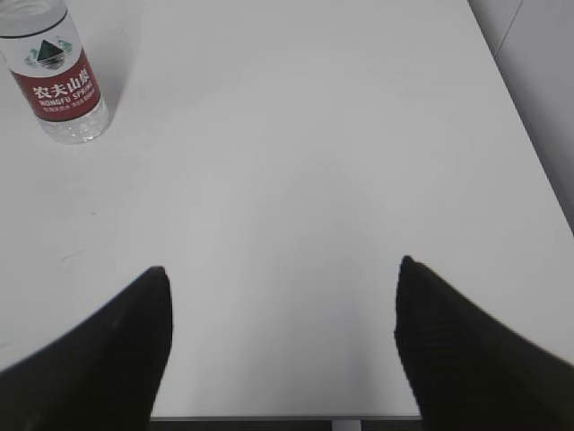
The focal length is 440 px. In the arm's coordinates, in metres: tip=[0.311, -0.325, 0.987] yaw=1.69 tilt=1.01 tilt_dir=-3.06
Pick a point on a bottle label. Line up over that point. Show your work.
Bottle label: at (48, 63)
Going straight down, the gripper lands at: (261, 411)
Gap right in the image ≈ -0.179 m
Gap up in the image ≈ 0.248 m
Image right, in the arm's axes = (cos(yaw), sin(yaw)) = (cos(1.69), sin(1.69)) = (-0.119, 0.993)
Image up, in the arm's axes = (-sin(yaw), cos(yaw)) = (-0.993, -0.119)
Move = gap right × image right + gap up × image up = -0.179 × (-0.119, 0.993) + 0.248 × (-0.993, -0.119) = (-0.225, -0.207) m
New position = tip + move = (0.311, -0.325) + (-0.225, -0.207) = (0.086, -0.532) m
Length of the move = √((-0.225)² + (-0.207)²) = 0.306 m
Lined up before moving (within 0.02 m)? 0.306 ≥ 0.02, so no
